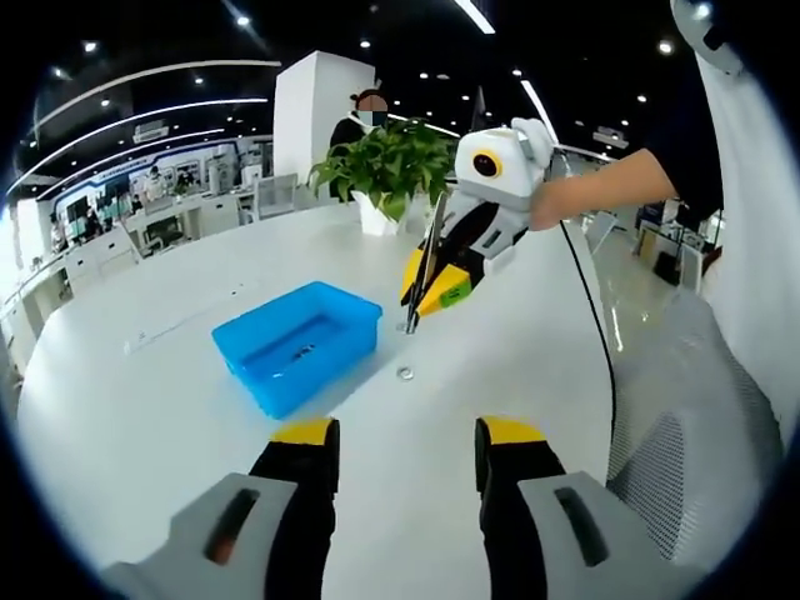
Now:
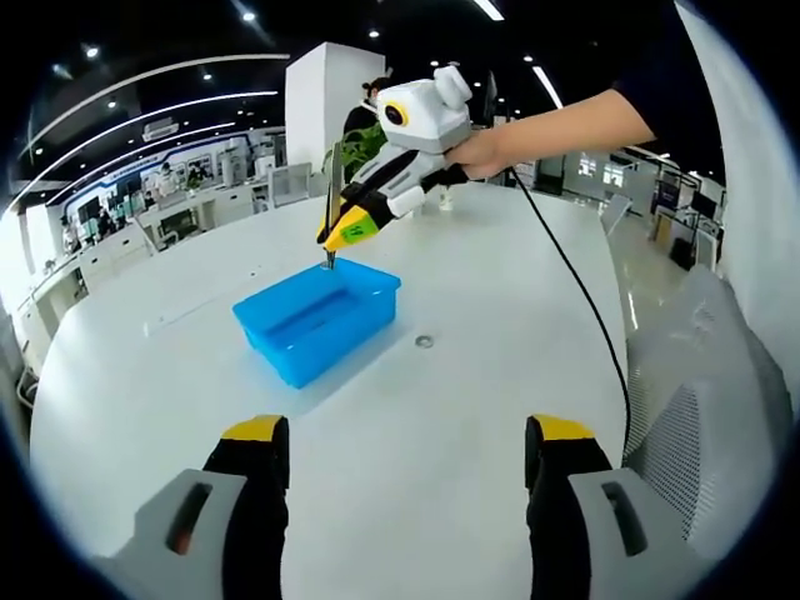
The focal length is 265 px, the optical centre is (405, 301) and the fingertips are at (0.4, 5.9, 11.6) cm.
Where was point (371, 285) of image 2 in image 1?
[353, 313]
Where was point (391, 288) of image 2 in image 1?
[373, 317]
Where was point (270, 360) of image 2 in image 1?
[249, 389]
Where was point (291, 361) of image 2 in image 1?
[271, 391]
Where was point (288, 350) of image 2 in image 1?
[267, 380]
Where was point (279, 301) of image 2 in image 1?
[258, 327]
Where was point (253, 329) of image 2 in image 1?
[232, 356]
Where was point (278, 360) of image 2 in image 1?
[257, 389]
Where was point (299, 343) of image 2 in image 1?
[278, 372]
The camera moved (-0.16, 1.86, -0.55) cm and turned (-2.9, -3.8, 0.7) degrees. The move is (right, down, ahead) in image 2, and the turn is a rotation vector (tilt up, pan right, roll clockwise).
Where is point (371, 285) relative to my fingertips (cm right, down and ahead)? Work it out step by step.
Match in image 1: (353, 313)
Lens distortion: small
Corrected for the turn = (353, 313) rotated by (2.9, 3.8, -0.7) degrees = (371, 300)
Disparity in y = 300 - 285 = 15 px
Pixels from centre = 300 - 301 = -1 px
Depth = (focal length * move down - pixels from centre * move ahead) / disparity = (265 * 1.86 - (-1) * (-0.55)) / 15 = (492.9 - 0.55) / 15 = 492.35 / 15 = 32.8 cm
Right of the camera = (x - centre x) * depth / focal length = (371 - 405) * 32.8 / 265 = -4.2 cm
Down from the camera = (y - centre y) * depth / focal length = (285 - 301) * 32.8 / 265 = -2.0 cm
Offset = (right, down, depth) - fingertips = (-4.2, -2.0, 32.8) - (0.4, 5.9, 11.6) = (-4.6, -7.9, 21.2) cm
Between the fingers? no
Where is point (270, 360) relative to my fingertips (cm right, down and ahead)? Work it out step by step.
Match in image 1: (249, 389)
Lens distortion: too large to triangulate
Depth by eye ≈ 23.4 cm
Right of the camera ≈ -13.4 cm
Down from the camera ≈ 5.9 cm
Offset = (right, down, depth) - fingertips = (-13.4, 5.9, 23.4) - (0.4, 5.9, 11.6) = (-13.8, 0.0, 11.8) cm
Between the fingers? no
